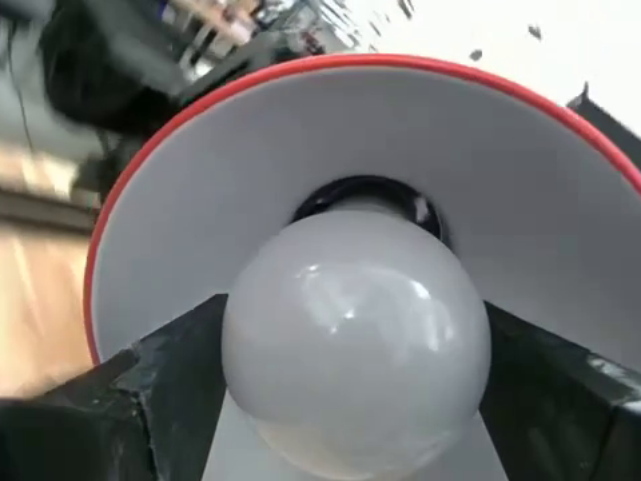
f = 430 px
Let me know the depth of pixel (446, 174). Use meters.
0.109
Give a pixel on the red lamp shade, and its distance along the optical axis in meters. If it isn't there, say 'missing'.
(194, 174), 0.109 meters
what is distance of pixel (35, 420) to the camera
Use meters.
0.038
